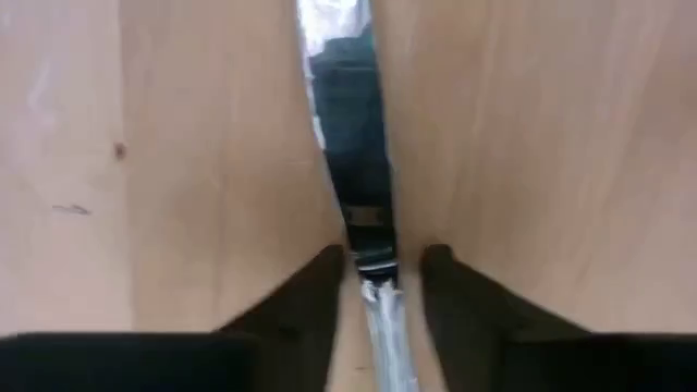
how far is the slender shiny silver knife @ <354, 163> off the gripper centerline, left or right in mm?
9 to the left
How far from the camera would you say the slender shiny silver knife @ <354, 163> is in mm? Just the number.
70
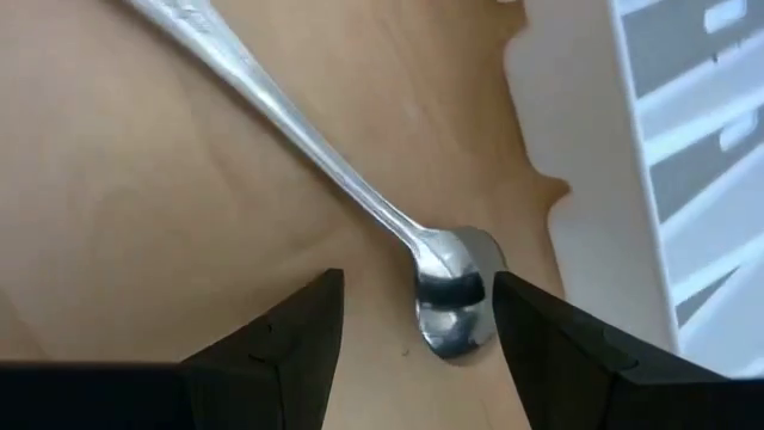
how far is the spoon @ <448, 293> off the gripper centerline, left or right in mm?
9 to the right
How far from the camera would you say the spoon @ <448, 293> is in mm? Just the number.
118
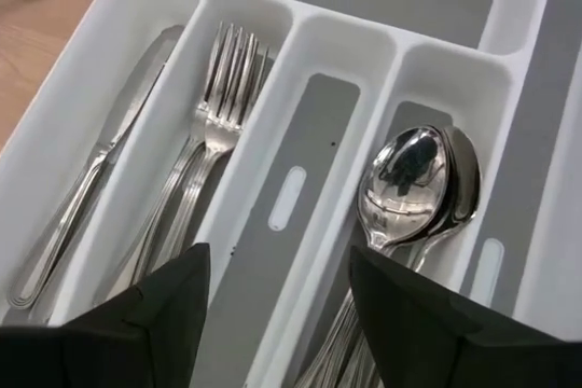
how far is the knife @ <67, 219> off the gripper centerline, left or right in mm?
123 to the left
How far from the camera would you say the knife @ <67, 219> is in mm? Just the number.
218
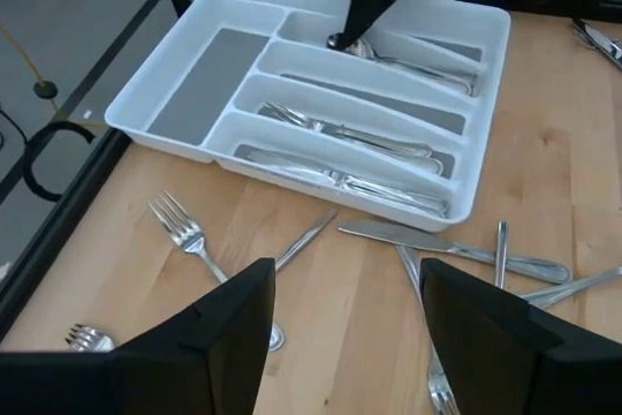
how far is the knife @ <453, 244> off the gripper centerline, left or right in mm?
118 to the right
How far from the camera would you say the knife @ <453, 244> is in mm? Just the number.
356
